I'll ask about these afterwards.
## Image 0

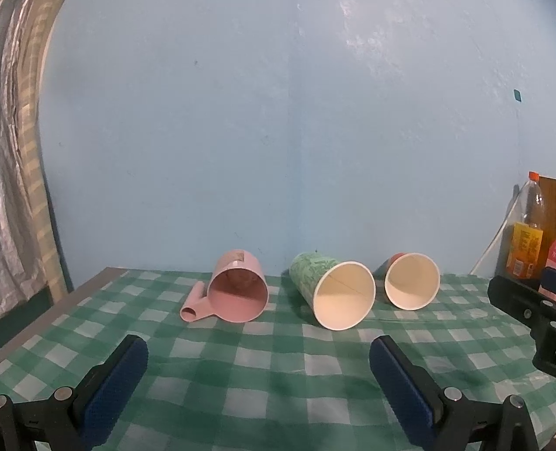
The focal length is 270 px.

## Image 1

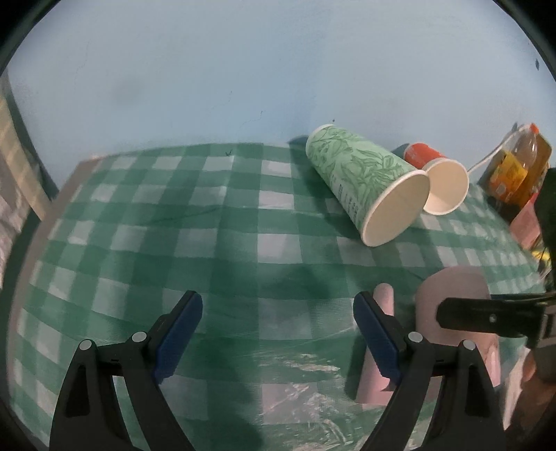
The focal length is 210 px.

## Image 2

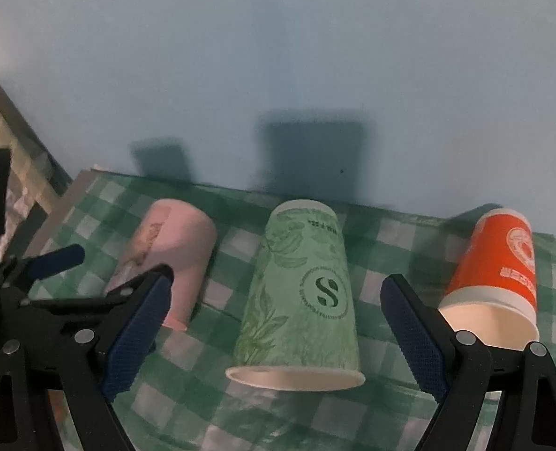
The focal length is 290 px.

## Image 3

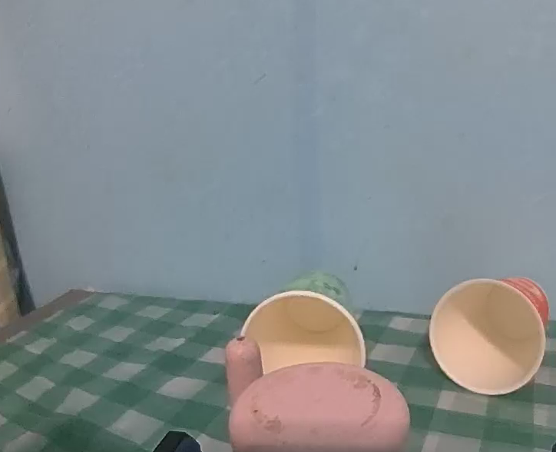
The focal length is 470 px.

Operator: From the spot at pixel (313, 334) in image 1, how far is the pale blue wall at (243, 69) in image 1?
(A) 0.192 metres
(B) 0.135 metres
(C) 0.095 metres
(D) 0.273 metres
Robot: D
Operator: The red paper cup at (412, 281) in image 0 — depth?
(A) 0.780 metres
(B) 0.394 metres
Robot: B
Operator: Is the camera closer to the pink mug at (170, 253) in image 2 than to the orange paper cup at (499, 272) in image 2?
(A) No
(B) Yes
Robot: A
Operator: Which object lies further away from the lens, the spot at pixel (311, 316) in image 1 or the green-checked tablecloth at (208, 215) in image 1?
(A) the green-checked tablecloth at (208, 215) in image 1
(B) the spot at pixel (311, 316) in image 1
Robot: A
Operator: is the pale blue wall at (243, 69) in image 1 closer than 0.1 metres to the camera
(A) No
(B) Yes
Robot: A
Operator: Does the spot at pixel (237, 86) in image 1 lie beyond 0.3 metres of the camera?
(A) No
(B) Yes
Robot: A
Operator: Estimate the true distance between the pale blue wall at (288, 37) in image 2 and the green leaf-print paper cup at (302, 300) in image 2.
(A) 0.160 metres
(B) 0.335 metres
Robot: A
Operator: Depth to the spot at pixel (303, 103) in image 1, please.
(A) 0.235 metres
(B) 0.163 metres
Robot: A
